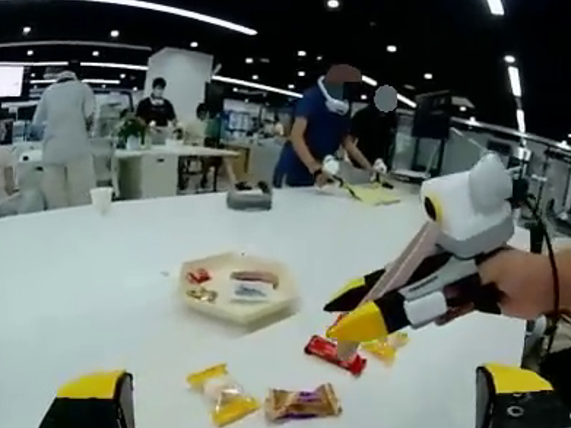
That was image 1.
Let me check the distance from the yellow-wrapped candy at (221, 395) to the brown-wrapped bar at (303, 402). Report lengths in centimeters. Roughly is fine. about 9 centimeters
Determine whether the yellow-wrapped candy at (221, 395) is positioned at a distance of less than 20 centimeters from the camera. no
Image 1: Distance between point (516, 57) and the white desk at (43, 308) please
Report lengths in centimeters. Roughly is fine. about 503 centimeters
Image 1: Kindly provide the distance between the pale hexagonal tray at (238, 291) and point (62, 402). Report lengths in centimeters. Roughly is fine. about 45 centimeters
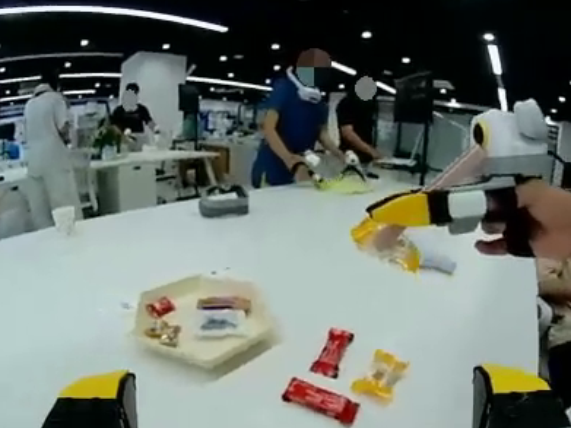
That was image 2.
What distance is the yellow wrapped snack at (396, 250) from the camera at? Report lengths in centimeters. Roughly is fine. about 26 centimeters
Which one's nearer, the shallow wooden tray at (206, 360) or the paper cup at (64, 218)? the shallow wooden tray
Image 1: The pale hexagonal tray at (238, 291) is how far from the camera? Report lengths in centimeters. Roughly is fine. about 50 centimeters
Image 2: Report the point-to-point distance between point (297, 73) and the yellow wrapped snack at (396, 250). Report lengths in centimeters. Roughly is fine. about 168 centimeters
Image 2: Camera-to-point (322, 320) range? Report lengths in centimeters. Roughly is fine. about 47 centimeters
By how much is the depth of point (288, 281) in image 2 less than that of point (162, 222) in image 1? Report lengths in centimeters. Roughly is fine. 25 centimeters
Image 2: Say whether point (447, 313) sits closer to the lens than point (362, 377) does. no
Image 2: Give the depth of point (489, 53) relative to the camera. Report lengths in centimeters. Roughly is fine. about 350 centimeters
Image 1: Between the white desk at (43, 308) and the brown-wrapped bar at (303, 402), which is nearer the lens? the brown-wrapped bar
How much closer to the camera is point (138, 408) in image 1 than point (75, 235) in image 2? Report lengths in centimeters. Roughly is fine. 48 centimeters
